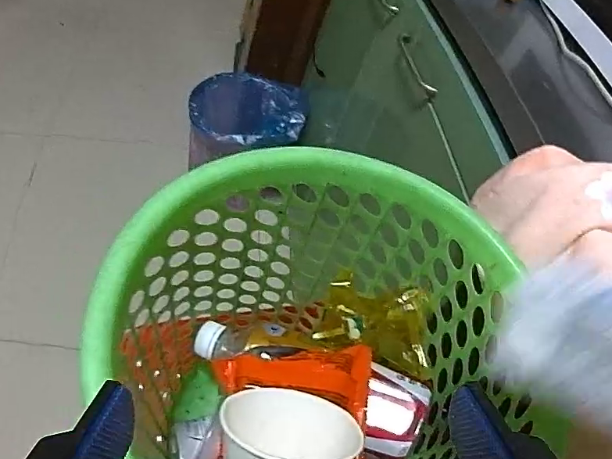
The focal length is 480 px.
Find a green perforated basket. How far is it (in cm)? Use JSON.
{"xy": [164, 256], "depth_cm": 25.9}
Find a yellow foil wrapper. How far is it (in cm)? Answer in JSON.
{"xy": [371, 307], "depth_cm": 34.5}
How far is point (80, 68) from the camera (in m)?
1.333
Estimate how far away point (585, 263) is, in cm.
28.0
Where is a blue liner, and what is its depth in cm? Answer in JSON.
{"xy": [246, 120], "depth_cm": 112.9}
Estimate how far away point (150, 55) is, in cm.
144.3
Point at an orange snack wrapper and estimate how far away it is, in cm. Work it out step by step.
Location: (301, 374)
Edges: (211, 365), (368, 389)
Size in pixels = sqrt((368 - 211)^2 + (389 - 365)^2) = 159 px
Actual size: about 9.7 cm
Distance = focal length * actual size / size in pixels = 480 * 9.7 / 159 = 29.3 cm
